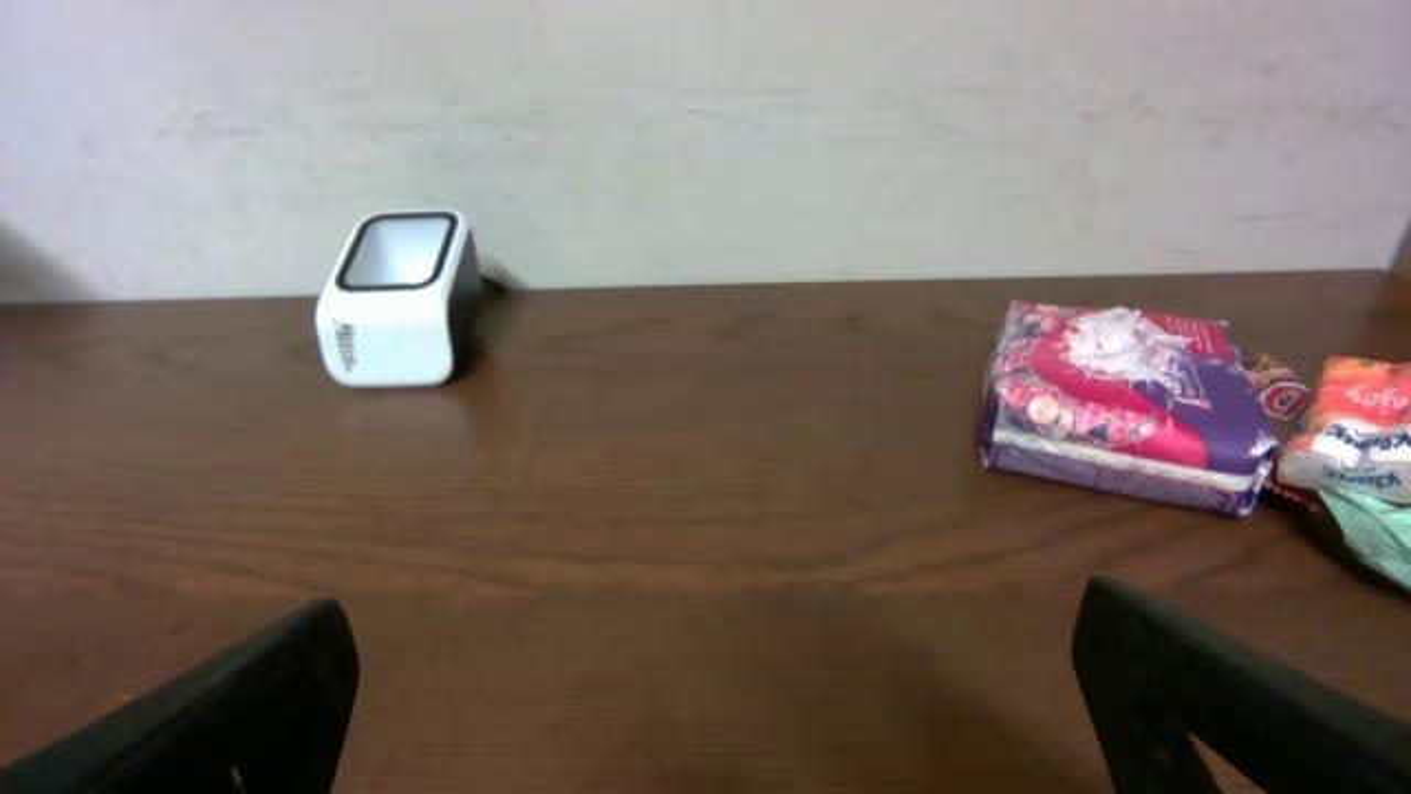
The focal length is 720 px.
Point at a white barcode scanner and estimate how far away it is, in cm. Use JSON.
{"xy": [393, 316], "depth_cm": 44.6}
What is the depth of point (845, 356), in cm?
49.9
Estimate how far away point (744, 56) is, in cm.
50.8
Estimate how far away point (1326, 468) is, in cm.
30.6
